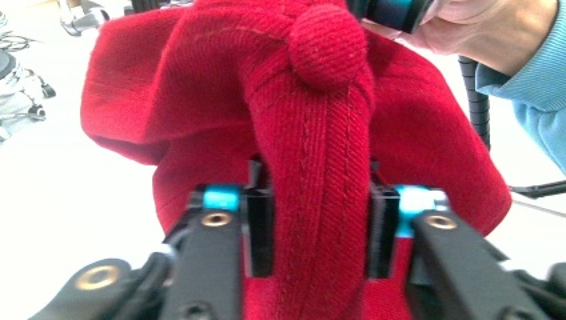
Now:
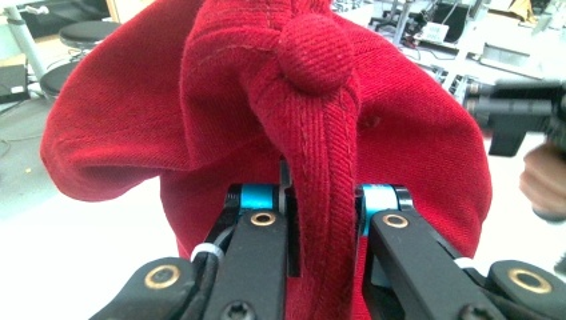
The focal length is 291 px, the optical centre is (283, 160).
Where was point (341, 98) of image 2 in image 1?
moved
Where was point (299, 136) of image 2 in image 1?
moved
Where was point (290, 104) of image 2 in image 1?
moved
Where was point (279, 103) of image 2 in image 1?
moved
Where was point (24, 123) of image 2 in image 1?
out of view
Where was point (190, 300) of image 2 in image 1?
on the gripper
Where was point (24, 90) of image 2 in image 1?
out of view
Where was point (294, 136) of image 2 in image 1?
moved
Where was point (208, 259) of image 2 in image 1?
on the gripper
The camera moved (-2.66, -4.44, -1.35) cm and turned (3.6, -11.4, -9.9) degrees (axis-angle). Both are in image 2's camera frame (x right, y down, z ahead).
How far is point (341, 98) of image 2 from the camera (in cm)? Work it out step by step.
In image 1: it moved, so can't triangulate
Depth: about 7.7 cm
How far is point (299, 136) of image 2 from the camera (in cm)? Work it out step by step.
In image 1: it moved, so can't triangulate
Depth: about 7.6 cm
